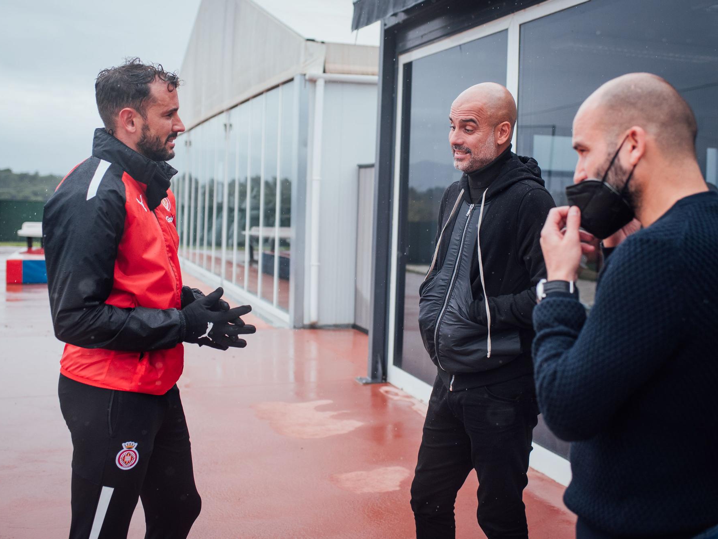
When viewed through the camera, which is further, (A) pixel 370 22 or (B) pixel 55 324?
(A) pixel 370 22

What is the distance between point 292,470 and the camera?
4126 mm

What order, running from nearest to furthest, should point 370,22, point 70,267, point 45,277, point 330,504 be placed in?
point 70,267
point 330,504
point 370,22
point 45,277

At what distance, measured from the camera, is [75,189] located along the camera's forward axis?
2009 mm

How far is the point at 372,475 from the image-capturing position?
4090 millimetres

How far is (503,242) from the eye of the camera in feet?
7.76

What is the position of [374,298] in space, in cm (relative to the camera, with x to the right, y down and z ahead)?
(14, 27, 610)

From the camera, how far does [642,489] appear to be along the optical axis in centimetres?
127

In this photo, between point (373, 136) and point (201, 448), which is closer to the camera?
point (201, 448)

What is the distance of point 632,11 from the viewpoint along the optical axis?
350 centimetres

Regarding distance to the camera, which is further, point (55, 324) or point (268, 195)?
point (268, 195)

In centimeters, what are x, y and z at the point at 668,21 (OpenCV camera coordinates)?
(152, -122, 326)

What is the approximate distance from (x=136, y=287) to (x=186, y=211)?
17.3 metres

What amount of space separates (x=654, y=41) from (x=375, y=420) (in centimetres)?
323

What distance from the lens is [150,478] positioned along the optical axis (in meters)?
2.35

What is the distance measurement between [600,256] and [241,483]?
291cm

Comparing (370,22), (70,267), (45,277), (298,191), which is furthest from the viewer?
(45,277)

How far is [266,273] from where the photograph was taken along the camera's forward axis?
10619 mm

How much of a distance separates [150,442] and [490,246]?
4.36 feet

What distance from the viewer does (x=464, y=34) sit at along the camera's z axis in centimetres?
502

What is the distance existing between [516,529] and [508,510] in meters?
0.08

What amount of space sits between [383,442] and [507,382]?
8.18 ft

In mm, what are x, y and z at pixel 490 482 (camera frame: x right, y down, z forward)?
(443, 715, 2234)
